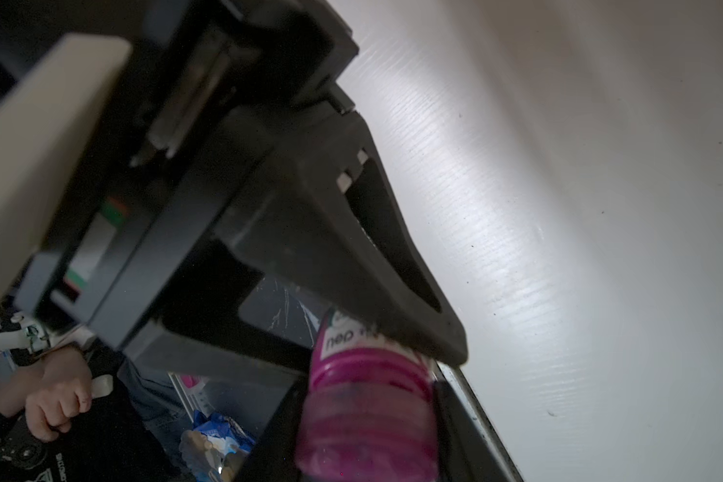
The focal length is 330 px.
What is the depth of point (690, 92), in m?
0.15
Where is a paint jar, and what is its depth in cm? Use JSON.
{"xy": [367, 433], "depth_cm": 7.6}
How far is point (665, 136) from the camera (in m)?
0.16
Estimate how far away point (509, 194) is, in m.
0.20
